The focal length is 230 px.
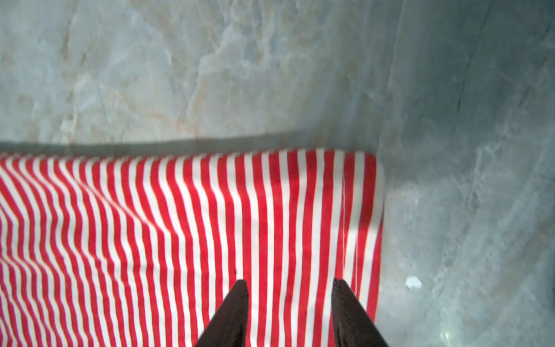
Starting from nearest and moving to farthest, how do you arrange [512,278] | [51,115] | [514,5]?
[514,5] < [512,278] < [51,115]

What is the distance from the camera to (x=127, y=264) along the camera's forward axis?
0.510ft

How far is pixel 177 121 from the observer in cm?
12.6

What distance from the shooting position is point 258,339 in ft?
0.498

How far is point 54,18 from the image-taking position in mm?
124

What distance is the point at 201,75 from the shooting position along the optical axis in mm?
117

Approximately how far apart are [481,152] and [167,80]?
6.30 inches

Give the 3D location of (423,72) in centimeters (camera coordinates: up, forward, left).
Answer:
(4.3, 9.8, -6.6)

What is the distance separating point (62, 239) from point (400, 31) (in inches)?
9.02

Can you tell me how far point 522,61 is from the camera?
90 millimetres

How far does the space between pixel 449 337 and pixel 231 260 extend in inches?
5.23

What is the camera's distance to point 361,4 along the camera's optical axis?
9.6cm

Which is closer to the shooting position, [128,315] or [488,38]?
[488,38]

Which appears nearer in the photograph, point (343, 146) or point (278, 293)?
point (343, 146)

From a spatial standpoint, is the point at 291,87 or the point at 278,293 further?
the point at 278,293

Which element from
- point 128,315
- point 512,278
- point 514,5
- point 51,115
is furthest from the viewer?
point 128,315

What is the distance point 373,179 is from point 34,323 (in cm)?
27.0

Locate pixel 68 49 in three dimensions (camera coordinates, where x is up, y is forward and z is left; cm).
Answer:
(6.4, 12.7, 11.4)

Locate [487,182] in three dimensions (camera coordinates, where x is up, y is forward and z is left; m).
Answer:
(-0.004, 0.105, -0.101)

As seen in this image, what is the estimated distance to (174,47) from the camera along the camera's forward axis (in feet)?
0.381

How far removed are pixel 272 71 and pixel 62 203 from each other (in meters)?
0.155

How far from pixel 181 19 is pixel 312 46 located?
66 millimetres

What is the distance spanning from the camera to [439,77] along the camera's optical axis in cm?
9.8
